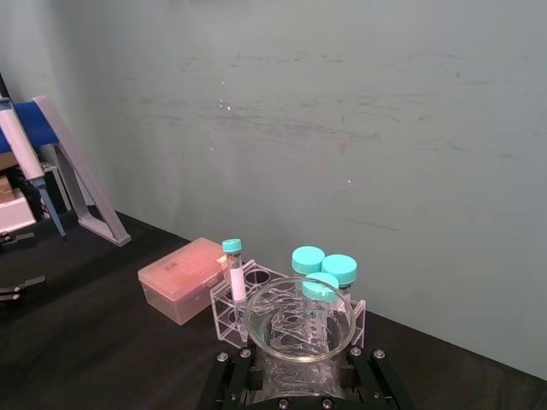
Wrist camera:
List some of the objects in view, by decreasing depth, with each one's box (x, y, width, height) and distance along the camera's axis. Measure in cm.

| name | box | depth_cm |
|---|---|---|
| pipette stand | [12, 97, 119, 149] | 54.0 |
| pipette | [0, 74, 66, 164] | 49.8 |
| pink pipette tip box | [138, 237, 87, 88] | 42.6 |
| vial with teal cap | [222, 238, 26, 105] | 37.6 |
| vial with teal cap | [291, 246, 34, 51] | 34.0 |
| vial with teal cap | [321, 255, 37, 45] | 32.3 |
| vial with teal cap | [302, 272, 36, 76] | 13.3 |

